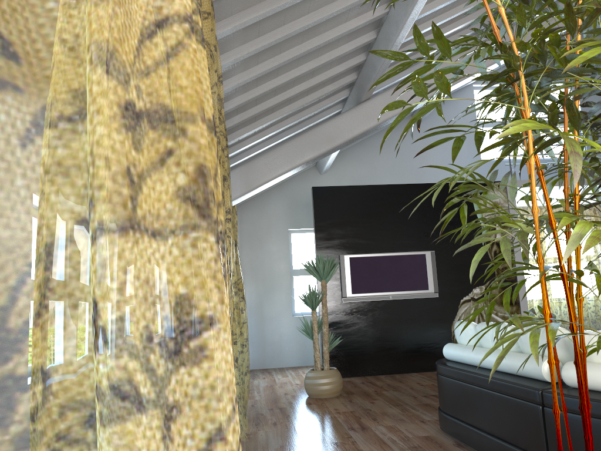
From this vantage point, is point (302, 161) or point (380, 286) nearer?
point (302, 161)

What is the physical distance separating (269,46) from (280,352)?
5787 millimetres

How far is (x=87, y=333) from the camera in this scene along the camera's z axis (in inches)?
471

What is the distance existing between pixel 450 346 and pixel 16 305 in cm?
506

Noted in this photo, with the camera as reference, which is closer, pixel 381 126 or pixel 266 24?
pixel 266 24

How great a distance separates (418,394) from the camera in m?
5.38

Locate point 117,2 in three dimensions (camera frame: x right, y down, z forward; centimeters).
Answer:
(-329, -400, 935)

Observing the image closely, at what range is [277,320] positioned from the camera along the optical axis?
8570 mm

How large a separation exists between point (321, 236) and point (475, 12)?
131 inches

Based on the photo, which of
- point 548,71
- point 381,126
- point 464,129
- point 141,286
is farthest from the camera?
point 141,286

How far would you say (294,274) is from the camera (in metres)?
8.83

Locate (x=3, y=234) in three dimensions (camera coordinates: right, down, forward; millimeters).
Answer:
(-3567, 109, 6257)

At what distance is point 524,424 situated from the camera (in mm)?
2698

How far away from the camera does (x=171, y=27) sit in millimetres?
13072

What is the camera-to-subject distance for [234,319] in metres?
10.1

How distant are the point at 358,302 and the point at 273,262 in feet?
6.90

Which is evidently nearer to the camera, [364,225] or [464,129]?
[364,225]

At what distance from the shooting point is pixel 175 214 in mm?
14405

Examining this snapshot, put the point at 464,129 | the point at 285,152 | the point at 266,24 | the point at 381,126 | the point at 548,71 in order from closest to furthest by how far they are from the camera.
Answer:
the point at 548,71, the point at 266,24, the point at 285,152, the point at 381,126, the point at 464,129

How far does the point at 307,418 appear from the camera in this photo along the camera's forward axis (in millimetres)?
4529

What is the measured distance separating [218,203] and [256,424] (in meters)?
6.13

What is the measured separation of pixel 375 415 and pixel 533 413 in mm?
2093

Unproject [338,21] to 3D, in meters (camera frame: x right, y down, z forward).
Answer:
(0.31, -1.64, 4.18)
